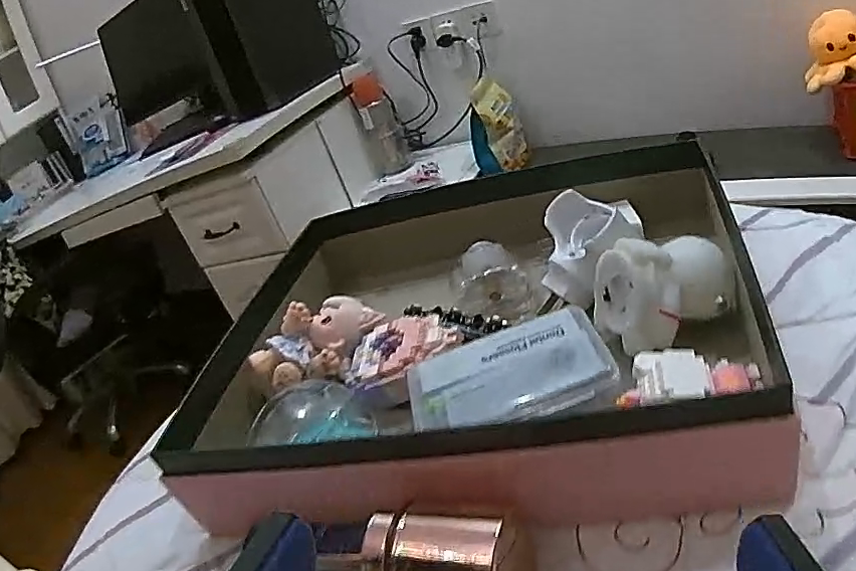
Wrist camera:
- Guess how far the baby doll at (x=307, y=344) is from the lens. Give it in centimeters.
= 34.1
